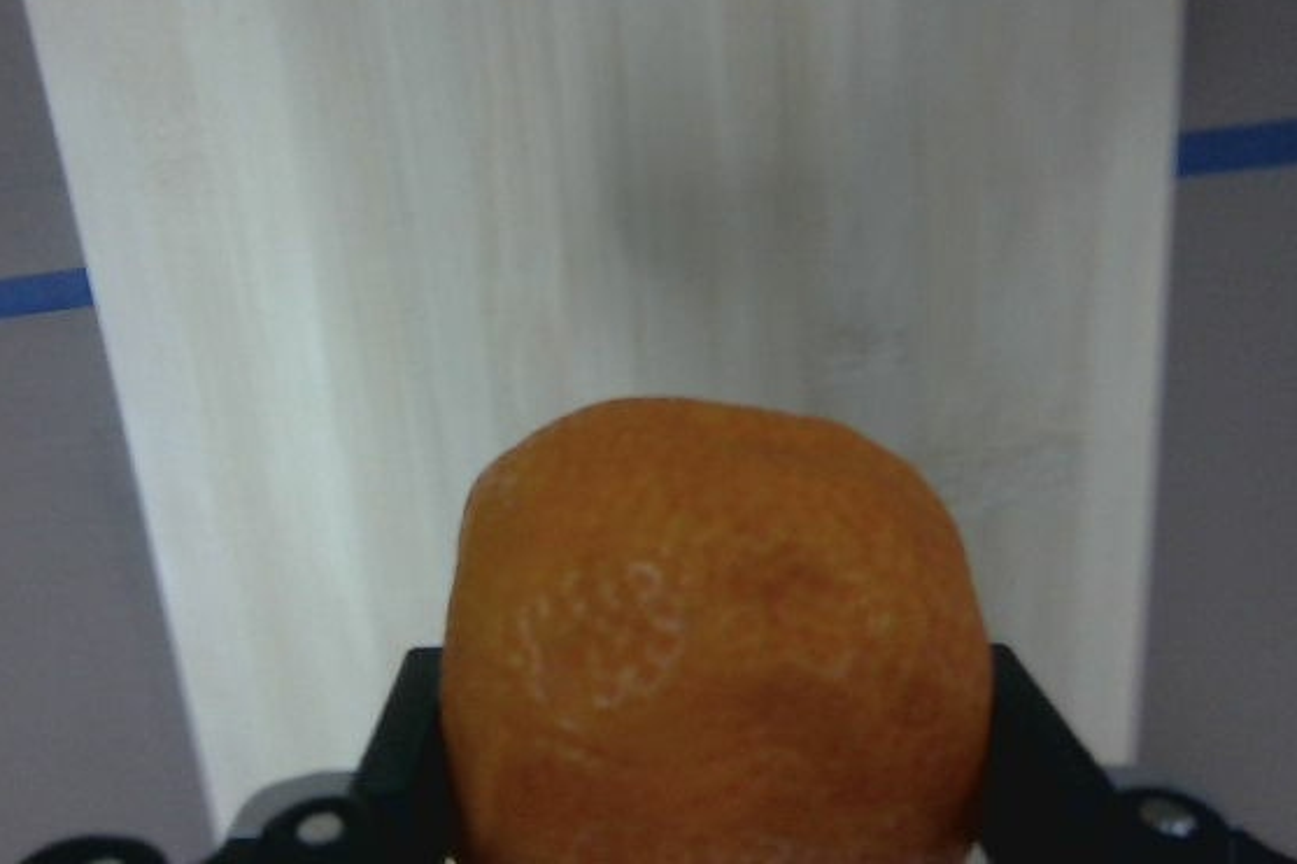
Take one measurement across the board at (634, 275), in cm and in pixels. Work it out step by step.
Real size ~ 24.4 cm
Edges: (99, 318), (1167, 233)
Apparent size = sqrt((1167 - 99)**2 + (318 - 233)**2) = 1071 px
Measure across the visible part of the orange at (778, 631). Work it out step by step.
Real size ~ 7.4 cm
Edges: (448, 631), (986, 631)
Apparent size = 986 - 448 = 538 px
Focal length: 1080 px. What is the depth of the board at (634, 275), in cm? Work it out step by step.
Distance from the camera = focal length * real size / apparent size = 1080 * 24.4 / 1071 = 24.6 cm
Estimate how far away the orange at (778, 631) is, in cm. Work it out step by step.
Distance from the camera = focal length * real size / apparent size = 1080 * 7.4 / 538 = 14.9 cm
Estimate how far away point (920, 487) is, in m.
0.172
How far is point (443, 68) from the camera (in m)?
0.235
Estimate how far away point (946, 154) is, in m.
0.231
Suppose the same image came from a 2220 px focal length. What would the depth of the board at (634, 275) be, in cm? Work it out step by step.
Distance from the camera = focal length * real size / apparent size = 2220 * 24.4 / 1071 = 50.6 cm
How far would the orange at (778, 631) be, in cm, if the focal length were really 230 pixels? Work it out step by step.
Distance from the camera = focal length * real size / apparent size = 230 * 7.4 / 538 = 3.2 cm
